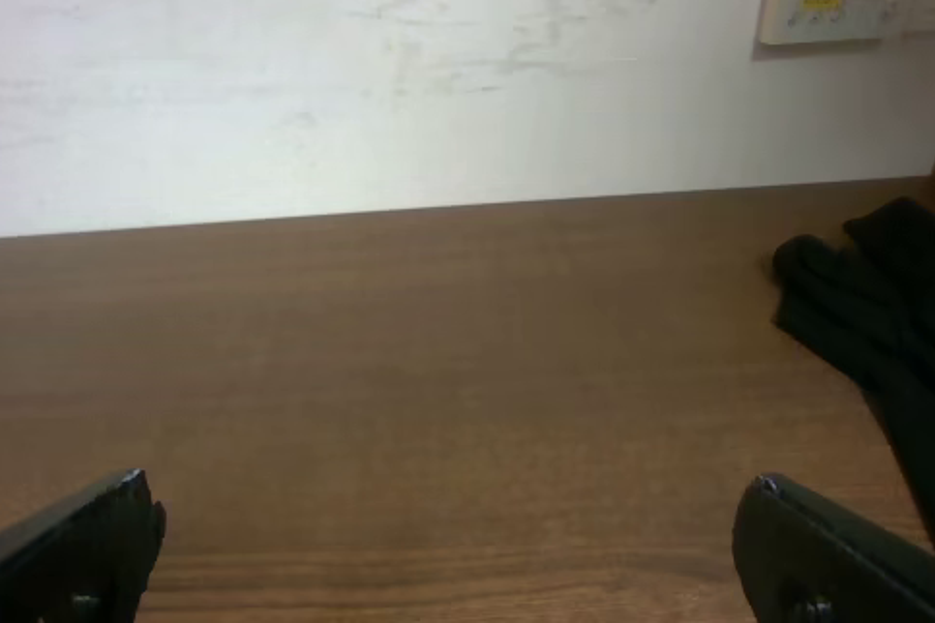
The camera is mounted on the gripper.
The fabric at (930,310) right of the gripper? Reply YES or NO.
YES
Along the approach direction, how far is the fabric past the fingertips? Use a full sentence.
Moving straight along its axis, the tool tip reaches the level of the fabric after 29.0 centimeters.
